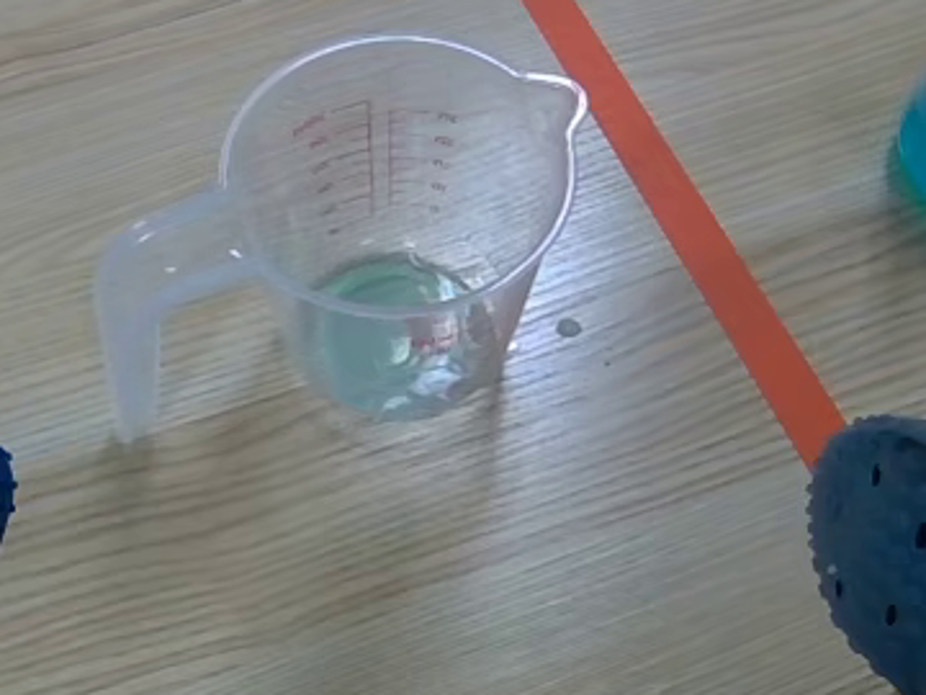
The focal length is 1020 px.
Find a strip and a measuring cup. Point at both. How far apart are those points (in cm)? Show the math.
Strip: at (783, 374), depth ≈ 33.0 cm
Measuring cup: at (389, 194), depth ≈ 33.4 cm
Offset in the image plane ≈ 14.2 cm
Depth offset = 33.4 - 33.0 = 0.4 cm
Straight-line distance = sqrt(offset in the image plane^2 + depth offset^2) = sqrt(14.2^2 + 0.4^2) = 14.2 cm
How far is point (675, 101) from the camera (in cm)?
38.0
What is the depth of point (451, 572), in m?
0.308
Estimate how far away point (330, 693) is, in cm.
29.5
